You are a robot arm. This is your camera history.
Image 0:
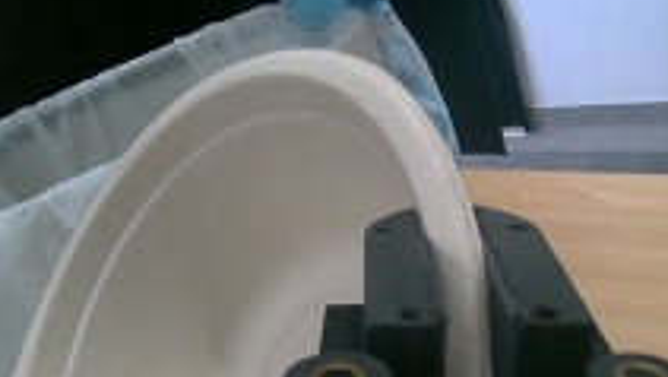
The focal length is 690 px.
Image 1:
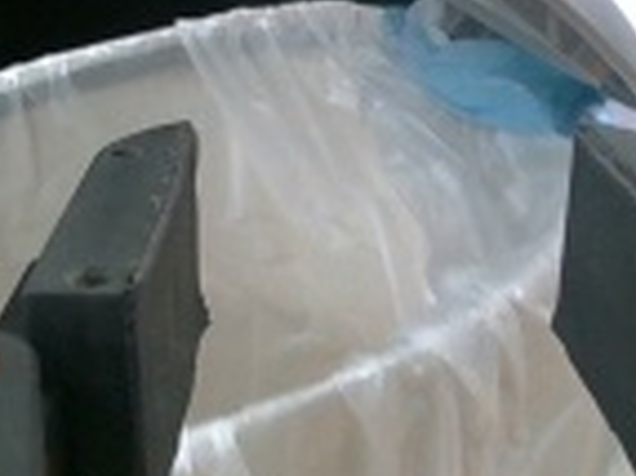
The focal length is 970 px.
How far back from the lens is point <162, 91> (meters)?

~0.306 m

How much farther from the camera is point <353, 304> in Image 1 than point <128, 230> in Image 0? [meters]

0.129 m

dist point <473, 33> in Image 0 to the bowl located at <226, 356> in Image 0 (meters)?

~1.673 m

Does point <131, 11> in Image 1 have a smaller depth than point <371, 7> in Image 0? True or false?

false

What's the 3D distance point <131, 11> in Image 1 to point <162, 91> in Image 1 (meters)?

~1.251 m

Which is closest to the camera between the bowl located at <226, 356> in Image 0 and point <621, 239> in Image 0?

the bowl located at <226, 356> in Image 0

